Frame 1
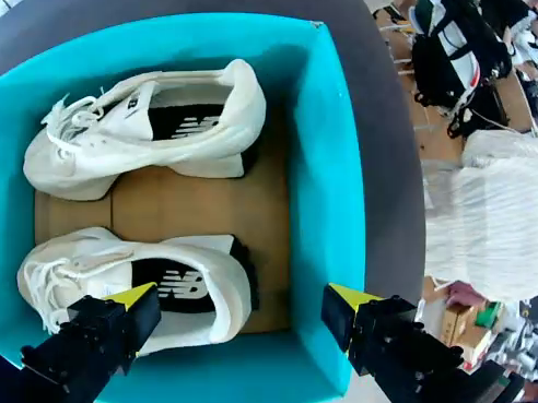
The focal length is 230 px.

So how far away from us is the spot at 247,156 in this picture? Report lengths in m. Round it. about 0.26 m
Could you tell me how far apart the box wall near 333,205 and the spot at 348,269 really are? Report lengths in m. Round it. about 0.05 m
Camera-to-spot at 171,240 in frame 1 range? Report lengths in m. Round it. about 0.23 m
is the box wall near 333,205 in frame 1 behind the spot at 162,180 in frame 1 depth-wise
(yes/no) no
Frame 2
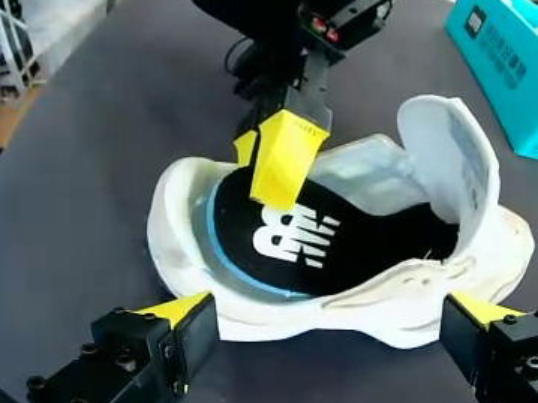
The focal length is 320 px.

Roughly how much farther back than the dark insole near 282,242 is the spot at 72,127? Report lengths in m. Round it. about 0.15 m
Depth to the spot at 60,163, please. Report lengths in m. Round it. about 0.27 m
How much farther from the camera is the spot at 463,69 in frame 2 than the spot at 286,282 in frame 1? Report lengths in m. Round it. 0.16 m
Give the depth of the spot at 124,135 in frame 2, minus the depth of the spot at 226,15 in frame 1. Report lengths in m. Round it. 0.16 m
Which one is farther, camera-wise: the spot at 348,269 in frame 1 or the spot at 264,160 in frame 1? the spot at 264,160 in frame 1
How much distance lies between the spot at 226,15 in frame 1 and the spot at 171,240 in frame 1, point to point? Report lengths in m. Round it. about 0.22 m
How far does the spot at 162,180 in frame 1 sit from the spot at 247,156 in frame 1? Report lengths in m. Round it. about 0.10 m
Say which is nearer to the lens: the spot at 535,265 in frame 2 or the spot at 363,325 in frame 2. the spot at 363,325 in frame 2
